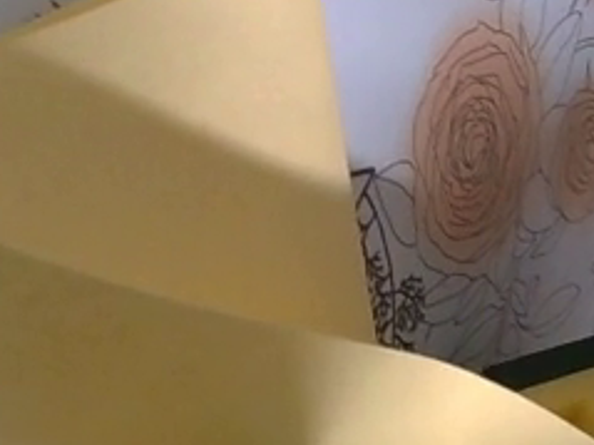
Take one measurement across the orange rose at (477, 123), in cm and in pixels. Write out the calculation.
Physical span ~ 3.9 cm
Endpoints: (461, 262), (489, 25)
Span in pixels = sqrt((489 - 461)**2 + (262 - 25)**2) = 239 px
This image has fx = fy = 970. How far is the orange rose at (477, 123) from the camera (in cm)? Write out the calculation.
Depth = focal length * physical span / span in pixels = 970 * 3.9 / 239 = 15.8 cm
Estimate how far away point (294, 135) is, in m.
0.12
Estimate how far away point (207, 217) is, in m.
0.11
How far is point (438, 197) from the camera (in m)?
0.15
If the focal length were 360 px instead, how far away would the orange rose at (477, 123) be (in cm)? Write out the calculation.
Depth = focal length * physical span / span in pixels = 360 * 3.9 / 239 = 5.9 cm
